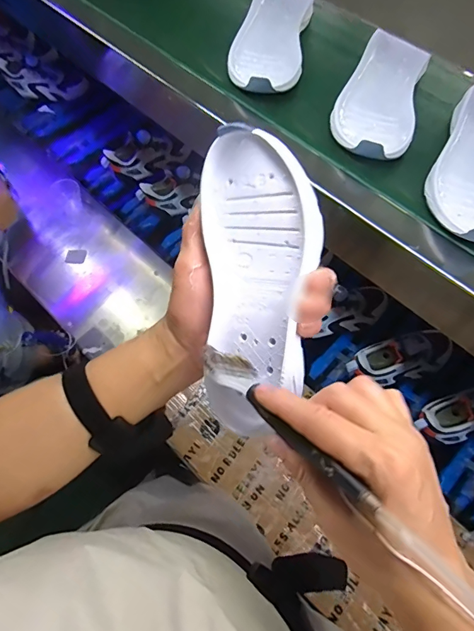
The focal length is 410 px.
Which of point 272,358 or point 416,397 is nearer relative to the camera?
point 272,358

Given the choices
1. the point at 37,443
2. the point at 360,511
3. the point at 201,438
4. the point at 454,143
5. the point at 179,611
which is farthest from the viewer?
the point at 201,438

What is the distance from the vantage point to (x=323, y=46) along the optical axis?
0.518 m

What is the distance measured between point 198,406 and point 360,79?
0.517 metres

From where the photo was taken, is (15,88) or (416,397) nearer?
(416,397)

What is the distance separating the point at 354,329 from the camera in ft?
2.512

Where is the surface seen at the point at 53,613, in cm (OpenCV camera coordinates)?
(-9.0, 14.6, 20.4)

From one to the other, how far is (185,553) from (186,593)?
0.167 ft

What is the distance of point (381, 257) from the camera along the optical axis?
2.598 ft

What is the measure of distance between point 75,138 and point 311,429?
96.5cm

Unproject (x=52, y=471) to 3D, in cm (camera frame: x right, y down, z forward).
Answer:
(-14.7, 12.4, 32.9)

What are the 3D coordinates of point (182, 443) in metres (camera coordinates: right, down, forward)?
(-0.088, 0.207, 0.672)

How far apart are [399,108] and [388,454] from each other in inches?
14.80

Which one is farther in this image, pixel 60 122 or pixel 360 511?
pixel 60 122

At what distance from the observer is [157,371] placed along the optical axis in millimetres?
343

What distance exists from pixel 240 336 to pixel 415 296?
0.545m

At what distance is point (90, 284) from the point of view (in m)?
0.819

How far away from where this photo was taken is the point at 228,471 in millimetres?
648

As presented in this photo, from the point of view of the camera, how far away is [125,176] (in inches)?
35.26

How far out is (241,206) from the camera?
30.4 centimetres

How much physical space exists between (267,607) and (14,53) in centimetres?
118.3

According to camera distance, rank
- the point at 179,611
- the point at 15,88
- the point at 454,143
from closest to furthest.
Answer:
1. the point at 179,611
2. the point at 454,143
3. the point at 15,88

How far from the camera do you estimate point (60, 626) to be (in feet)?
0.650
